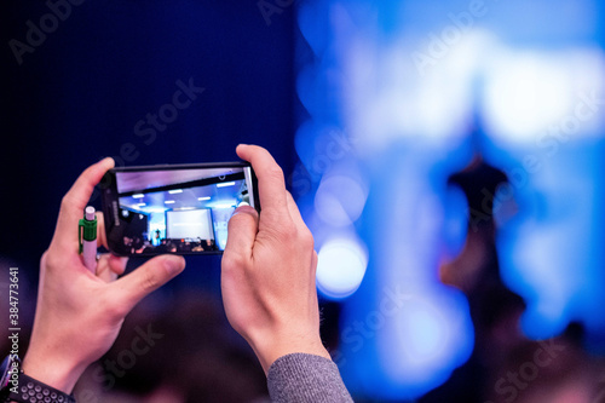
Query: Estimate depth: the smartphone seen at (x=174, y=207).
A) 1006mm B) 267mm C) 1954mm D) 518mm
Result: D
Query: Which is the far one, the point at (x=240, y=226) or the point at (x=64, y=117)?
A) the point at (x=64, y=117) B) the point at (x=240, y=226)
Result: A
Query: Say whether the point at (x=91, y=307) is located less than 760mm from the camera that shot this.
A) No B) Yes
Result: B
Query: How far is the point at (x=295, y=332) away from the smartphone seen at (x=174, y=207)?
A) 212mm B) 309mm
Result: A
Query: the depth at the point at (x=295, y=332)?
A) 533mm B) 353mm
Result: B
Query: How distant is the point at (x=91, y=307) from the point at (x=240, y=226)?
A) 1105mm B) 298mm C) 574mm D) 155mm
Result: D
